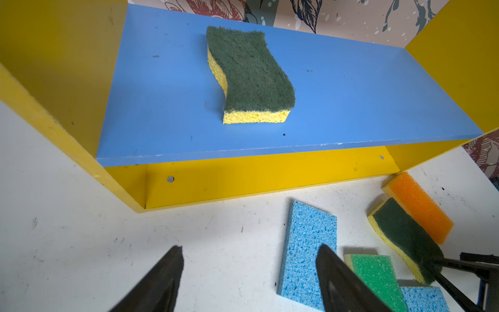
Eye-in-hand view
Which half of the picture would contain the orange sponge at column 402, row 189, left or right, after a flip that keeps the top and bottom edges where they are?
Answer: left
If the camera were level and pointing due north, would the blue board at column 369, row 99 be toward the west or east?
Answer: east
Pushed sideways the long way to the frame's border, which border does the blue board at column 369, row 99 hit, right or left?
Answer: left
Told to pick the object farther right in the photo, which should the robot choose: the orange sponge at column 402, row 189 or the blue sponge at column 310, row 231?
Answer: the orange sponge
